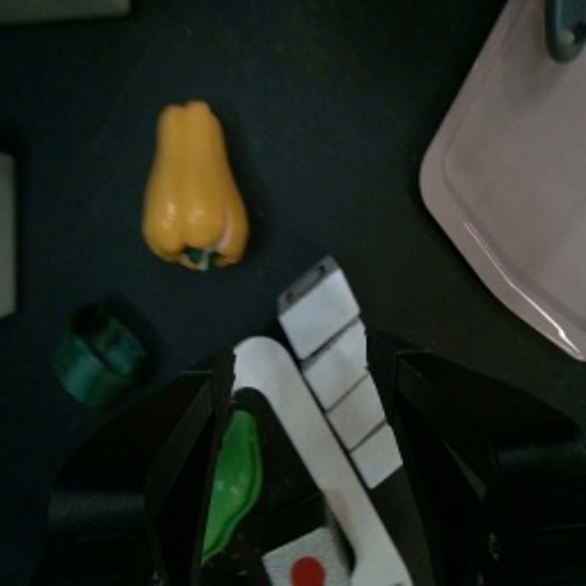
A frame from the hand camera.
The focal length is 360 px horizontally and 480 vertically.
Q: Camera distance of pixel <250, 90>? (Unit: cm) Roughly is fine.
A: 20 centimeters
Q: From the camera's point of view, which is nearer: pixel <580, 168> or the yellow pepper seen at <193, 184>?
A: the yellow pepper seen at <193, 184>
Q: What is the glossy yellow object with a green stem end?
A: A yellow pepper
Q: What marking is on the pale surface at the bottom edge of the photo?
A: It has a solid red round dot.
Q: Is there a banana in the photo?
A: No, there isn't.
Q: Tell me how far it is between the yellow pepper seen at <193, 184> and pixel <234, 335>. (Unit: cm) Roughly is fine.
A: 8 centimeters
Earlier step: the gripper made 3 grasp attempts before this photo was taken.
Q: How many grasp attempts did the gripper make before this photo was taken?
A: The gripper made 3 grasp attempts.
